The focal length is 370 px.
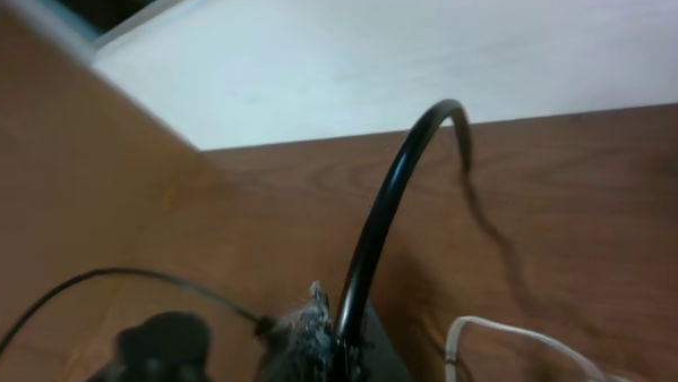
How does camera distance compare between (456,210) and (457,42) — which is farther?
(456,210)

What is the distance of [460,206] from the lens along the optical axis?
0.55 m

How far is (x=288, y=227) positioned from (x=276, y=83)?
27.9cm

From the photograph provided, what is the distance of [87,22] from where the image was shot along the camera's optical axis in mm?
790

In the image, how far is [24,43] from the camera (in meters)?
0.74

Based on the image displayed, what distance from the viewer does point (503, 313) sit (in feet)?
1.46

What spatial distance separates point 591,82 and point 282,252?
0.55 meters

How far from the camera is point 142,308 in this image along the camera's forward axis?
2.714 feet

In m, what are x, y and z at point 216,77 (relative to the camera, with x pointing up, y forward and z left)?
(0.233, 0.749, 0.252)

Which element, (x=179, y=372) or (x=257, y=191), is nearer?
(x=179, y=372)

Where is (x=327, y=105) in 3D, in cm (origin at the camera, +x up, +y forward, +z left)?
(16.4, 71.0, 2.2)

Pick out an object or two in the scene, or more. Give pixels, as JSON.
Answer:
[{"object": "black cable", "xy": [396, 184]}]

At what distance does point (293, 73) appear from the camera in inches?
26.09

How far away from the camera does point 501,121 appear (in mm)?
594

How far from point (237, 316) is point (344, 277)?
0.748 feet

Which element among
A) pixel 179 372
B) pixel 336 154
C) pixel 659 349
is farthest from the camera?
pixel 336 154

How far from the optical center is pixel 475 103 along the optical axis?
58.1 cm

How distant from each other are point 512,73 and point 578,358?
362 millimetres
